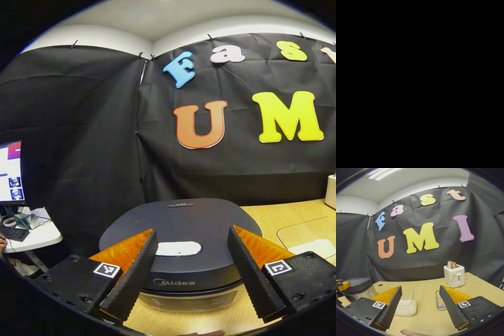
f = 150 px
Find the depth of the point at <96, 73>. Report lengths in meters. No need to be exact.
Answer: 0.69
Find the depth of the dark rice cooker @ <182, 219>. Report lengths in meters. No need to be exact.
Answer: 0.19
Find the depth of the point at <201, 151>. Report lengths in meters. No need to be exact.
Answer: 0.72
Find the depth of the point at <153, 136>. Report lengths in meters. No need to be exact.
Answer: 0.84
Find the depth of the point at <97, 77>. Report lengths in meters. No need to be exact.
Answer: 0.71
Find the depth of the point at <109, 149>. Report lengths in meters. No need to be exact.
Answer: 0.81
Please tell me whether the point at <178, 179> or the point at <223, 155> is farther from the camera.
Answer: point at <178, 179>
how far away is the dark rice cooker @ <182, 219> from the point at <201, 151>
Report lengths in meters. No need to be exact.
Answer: 0.57
